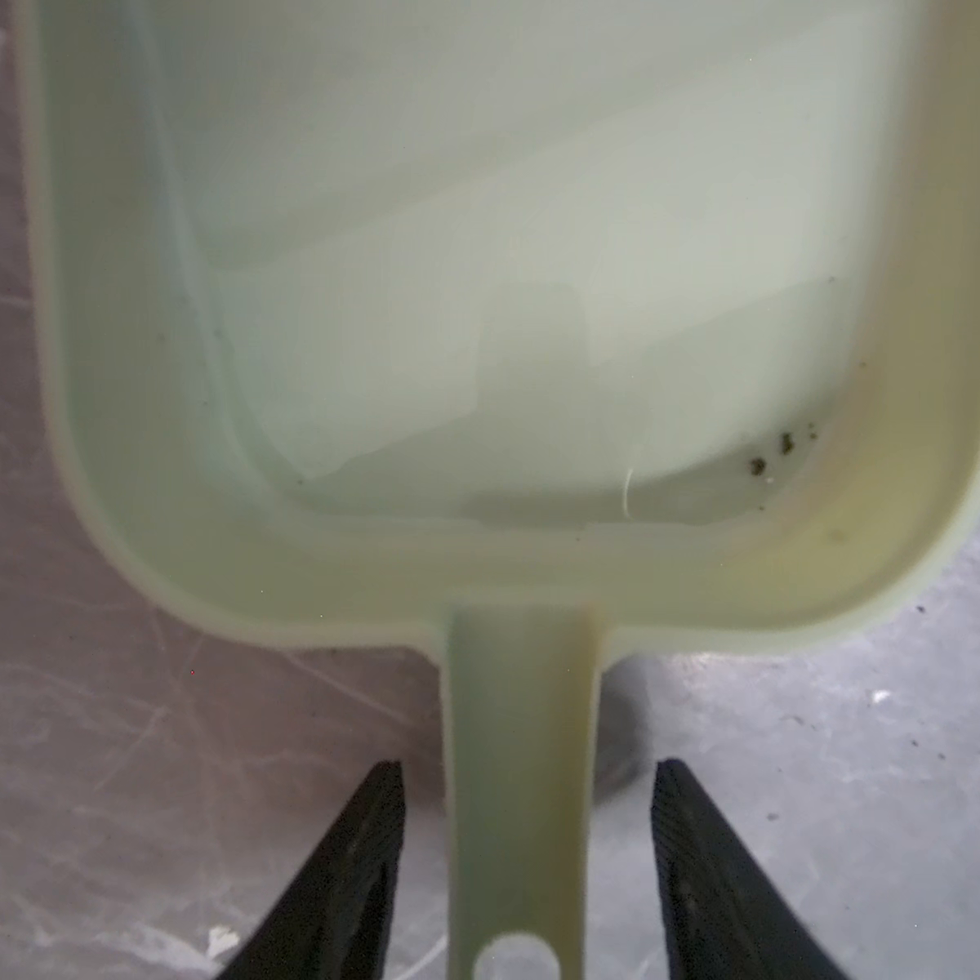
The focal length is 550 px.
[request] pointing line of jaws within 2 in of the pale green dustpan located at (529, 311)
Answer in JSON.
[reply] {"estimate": false}
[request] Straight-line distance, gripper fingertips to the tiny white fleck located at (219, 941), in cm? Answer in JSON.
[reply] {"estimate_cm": 7.4}
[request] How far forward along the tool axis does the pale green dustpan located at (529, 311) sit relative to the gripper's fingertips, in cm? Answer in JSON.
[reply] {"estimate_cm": 3.0}
